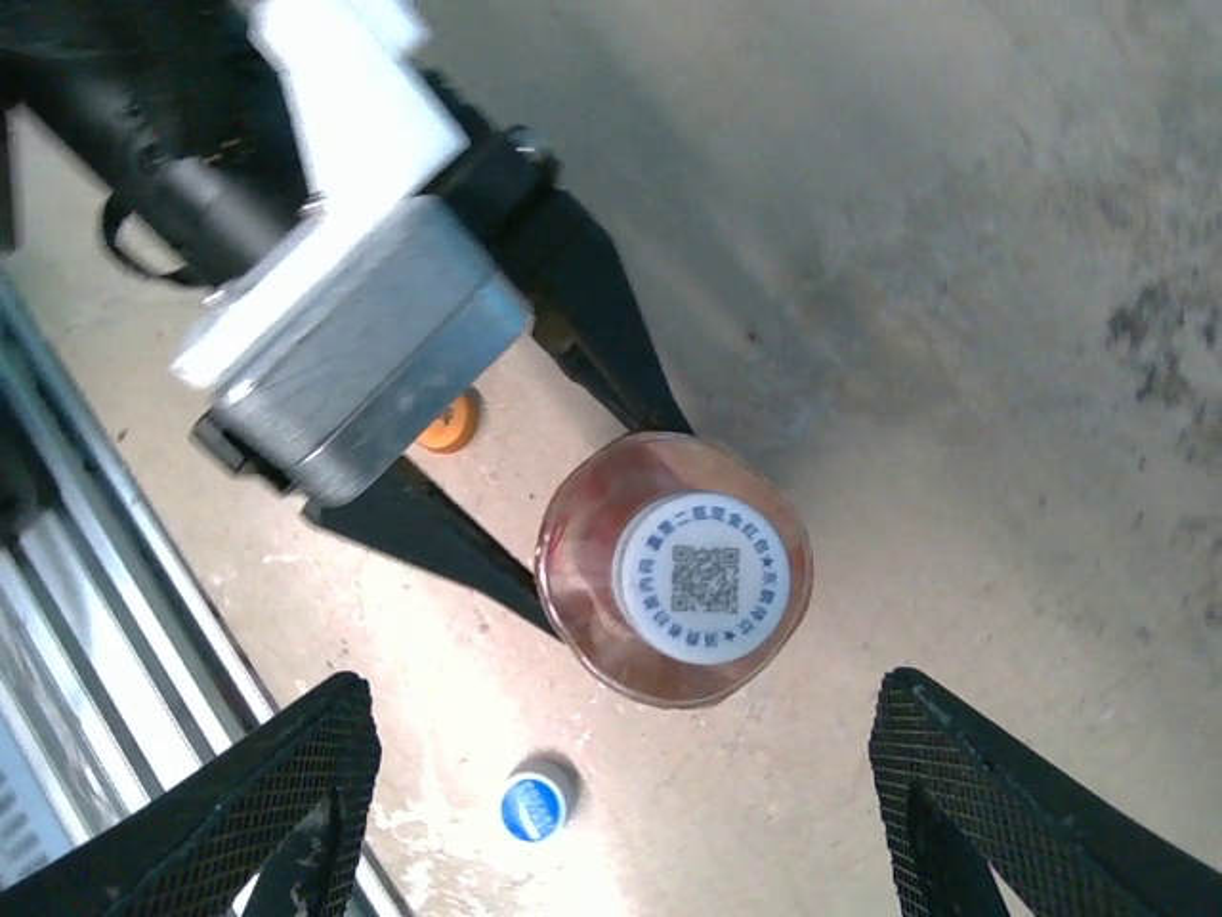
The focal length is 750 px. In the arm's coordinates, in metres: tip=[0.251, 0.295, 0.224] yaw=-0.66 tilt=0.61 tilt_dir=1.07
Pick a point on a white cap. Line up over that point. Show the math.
White cap: at (703, 575)
Spot straight below the gripper: (645, 667)
Error right in the picture ≈ 0.011 m
Error up in the picture ≈ 0.016 m
Picture right, in the arm's axes = (cos(yaw), sin(yaw)) = (cos(-0.66), sin(-0.66)) = (0.790, -0.613)
Picture up, in the arm's axes = (-sin(yaw), cos(yaw)) = (0.613, 0.790)
Move = error right × picture right + error up × picture up = 0.011 × (0.790, -0.613) + 0.016 × (0.613, 0.790) = (0.018, 0.006) m
New position = tip + move = (0.251, 0.295) + (0.018, 0.006) = (0.269, 0.301) m
Length of the move = √(0.018² + 0.006²) = 0.019 m
Already lined up (within 0.02 m)? 0.019 < 0.02, so yes
